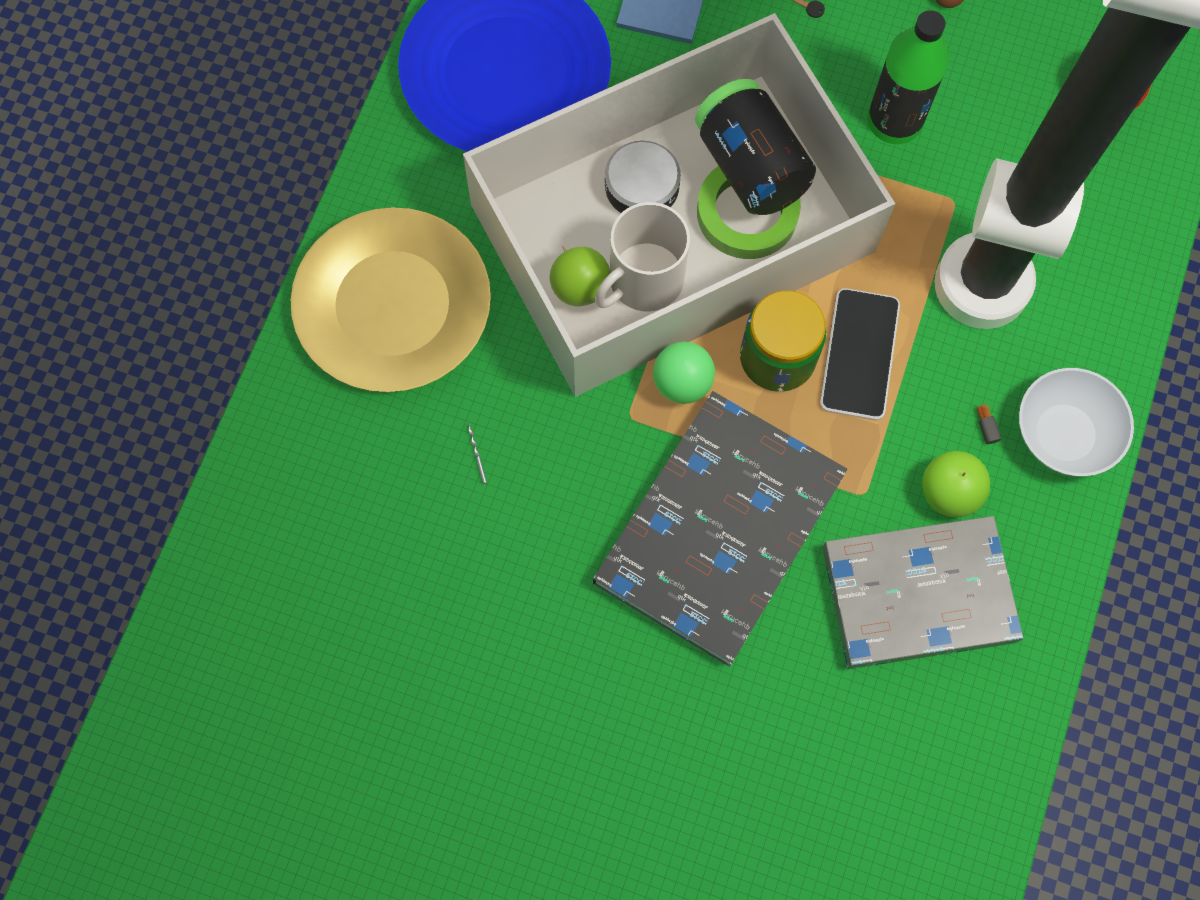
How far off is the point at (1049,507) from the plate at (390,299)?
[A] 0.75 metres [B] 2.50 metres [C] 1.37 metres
[A] 0.75 metres
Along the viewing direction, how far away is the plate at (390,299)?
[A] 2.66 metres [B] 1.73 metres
[B] 1.73 metres
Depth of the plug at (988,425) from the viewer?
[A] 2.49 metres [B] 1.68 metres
[B] 1.68 metres
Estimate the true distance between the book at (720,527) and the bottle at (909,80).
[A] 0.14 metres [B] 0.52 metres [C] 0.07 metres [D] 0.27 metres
[B] 0.52 metres
